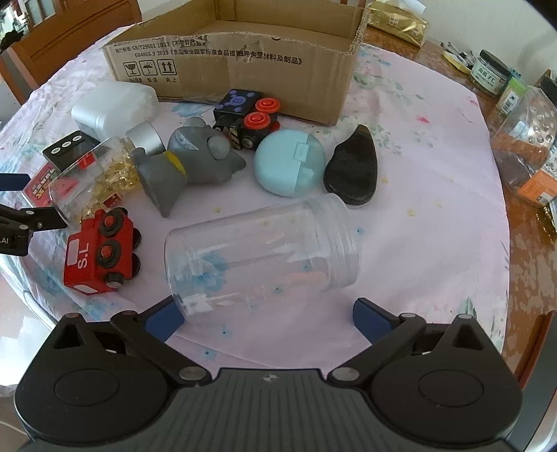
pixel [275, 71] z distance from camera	17 centimetres
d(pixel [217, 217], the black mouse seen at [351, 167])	10 centimetres
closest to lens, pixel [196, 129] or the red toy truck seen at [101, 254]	The red toy truck seen at [101, 254]
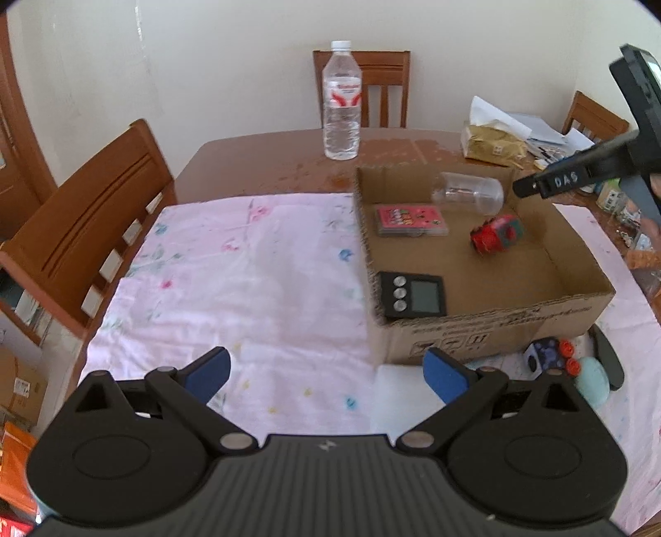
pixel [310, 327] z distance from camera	29 centimetres
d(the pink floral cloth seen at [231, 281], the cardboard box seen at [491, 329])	27 centimetres
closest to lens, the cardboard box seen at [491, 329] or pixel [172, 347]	The cardboard box seen at [491, 329]
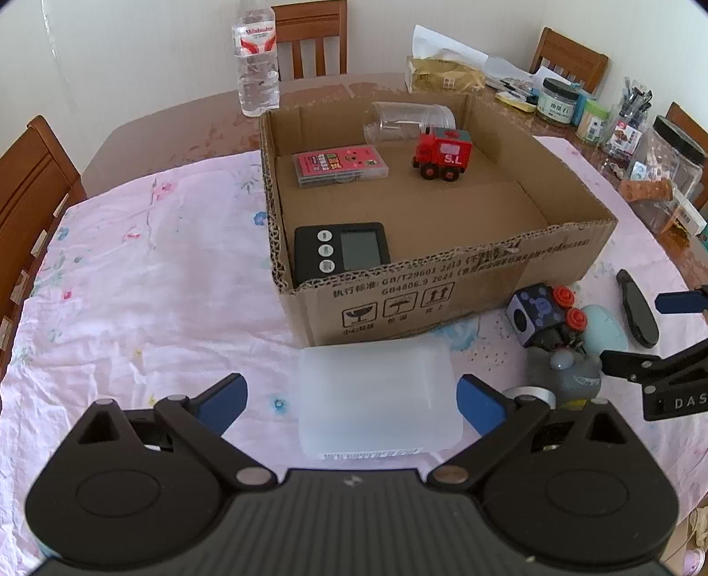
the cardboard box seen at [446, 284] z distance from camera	19 centimetres
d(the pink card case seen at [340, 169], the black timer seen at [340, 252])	11 centimetres
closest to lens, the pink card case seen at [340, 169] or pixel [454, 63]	The pink card case seen at [340, 169]
